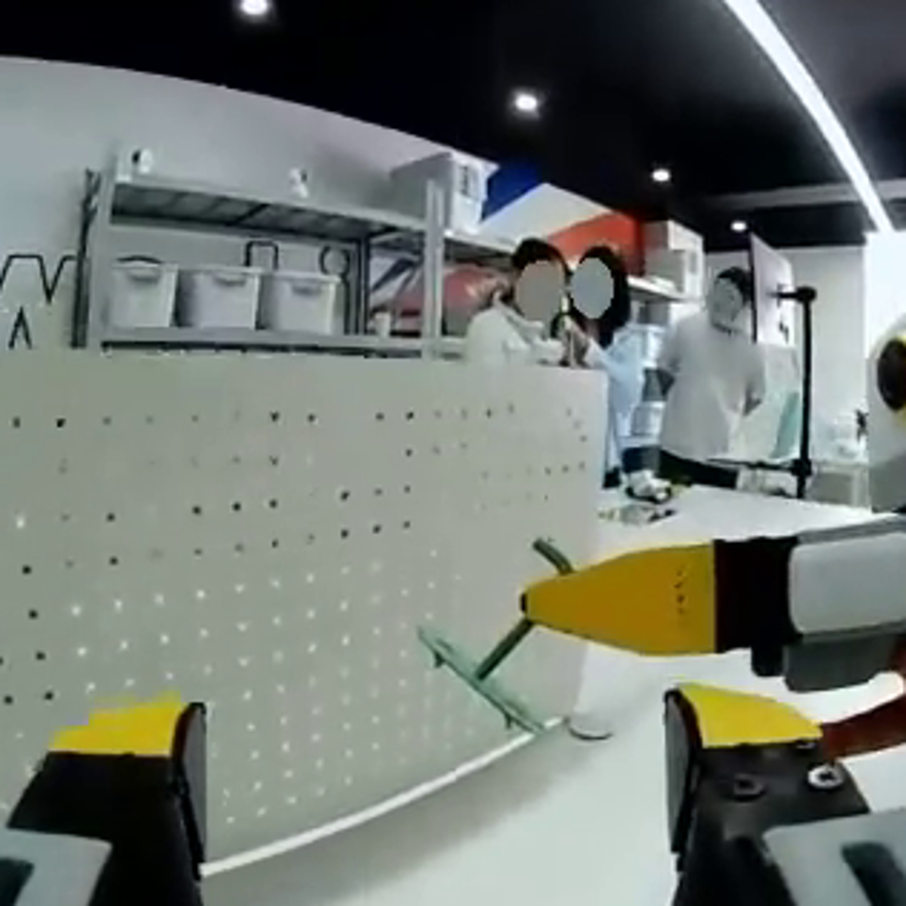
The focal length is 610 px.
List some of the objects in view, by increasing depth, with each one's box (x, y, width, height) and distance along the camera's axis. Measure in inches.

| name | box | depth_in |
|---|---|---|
| white storage bin | [106, 258, 72, 72] | 78.6 |
| gray metal shelf | [112, 178, 312, 63] | 81.8 |
| white storage bin | [178, 267, 86, 63] | 85.0 |
| white storage bin | [258, 270, 80, 65] | 92.4 |
| white storage bin | [390, 152, 100, 80] | 115.2 |
| gray metal shelf | [442, 232, 71, 35] | 122.4 |
| white storage bin | [645, 247, 60, 51] | 188.3 |

